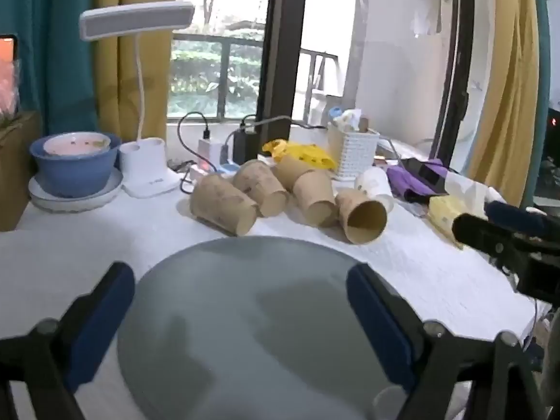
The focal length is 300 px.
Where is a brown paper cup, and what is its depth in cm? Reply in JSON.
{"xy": [217, 201], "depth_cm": 40.4}
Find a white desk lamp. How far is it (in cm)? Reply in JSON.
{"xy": [148, 175], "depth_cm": 52.0}
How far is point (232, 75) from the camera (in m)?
0.730
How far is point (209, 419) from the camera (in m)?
0.170
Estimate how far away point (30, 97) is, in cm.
44.8
